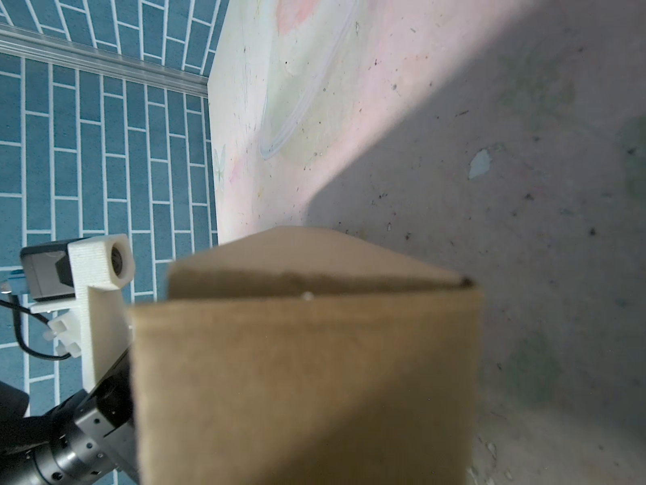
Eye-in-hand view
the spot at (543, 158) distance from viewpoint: 11.2 cm.
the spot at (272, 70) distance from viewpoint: 32.9 cm.
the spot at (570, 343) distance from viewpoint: 10.5 cm.
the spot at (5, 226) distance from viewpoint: 46.7 cm.
